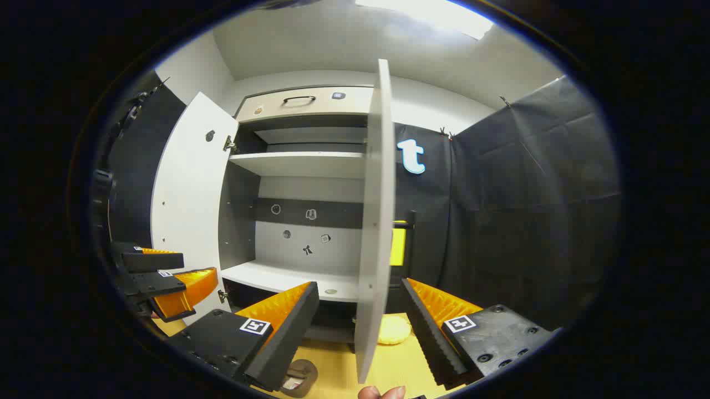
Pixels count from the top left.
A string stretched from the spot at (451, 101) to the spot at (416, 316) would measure 325cm.
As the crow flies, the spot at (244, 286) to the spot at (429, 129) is 160cm.
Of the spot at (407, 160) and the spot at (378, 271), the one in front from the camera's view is the spot at (378, 271).
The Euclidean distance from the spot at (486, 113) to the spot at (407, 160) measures 282cm.
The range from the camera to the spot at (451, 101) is 216cm.
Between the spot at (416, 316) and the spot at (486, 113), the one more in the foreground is the spot at (416, 316).
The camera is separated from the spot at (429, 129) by 119cm.
